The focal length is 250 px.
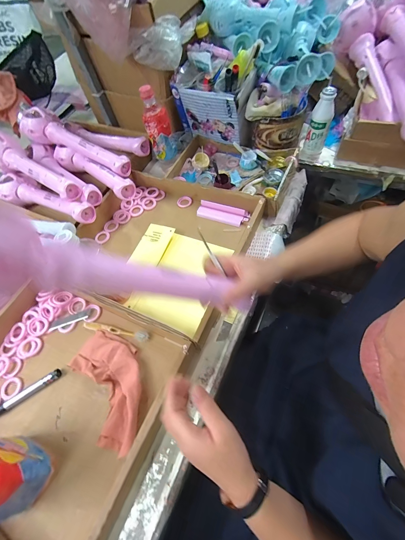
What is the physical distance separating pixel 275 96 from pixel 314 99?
20.4 centimetres

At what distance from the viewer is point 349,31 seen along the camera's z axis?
0.61m

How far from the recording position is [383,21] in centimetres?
60.5

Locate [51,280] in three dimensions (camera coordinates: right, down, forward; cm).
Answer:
(-13.3, 0.9, 21.7)

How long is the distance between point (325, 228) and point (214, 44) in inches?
23.15

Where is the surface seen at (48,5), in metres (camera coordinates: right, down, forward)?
(-0.332, -0.570, 0.531)

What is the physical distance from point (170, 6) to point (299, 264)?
2.542 ft

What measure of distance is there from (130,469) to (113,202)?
0.56m

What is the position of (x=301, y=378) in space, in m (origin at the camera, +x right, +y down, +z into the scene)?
(0.166, 0.182, 0.414)

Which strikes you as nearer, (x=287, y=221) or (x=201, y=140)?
(x=287, y=221)

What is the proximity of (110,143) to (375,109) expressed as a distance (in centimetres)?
69.4

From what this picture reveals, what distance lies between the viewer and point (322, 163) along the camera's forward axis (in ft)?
2.14

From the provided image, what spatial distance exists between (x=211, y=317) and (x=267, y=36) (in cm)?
60.4

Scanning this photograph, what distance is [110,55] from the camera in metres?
0.54

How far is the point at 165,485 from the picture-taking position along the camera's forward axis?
0.35 meters

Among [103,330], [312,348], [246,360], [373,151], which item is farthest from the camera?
[373,151]

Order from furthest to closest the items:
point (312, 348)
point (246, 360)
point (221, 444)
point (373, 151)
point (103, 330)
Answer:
point (373, 151) > point (246, 360) > point (103, 330) > point (312, 348) > point (221, 444)

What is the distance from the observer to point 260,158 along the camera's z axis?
2.133ft

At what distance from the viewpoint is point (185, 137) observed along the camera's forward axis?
0.70 m

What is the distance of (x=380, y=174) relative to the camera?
23.91 inches

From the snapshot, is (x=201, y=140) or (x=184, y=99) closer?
(x=184, y=99)

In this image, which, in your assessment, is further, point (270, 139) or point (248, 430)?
point (270, 139)

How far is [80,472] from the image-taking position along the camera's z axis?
1.188 feet
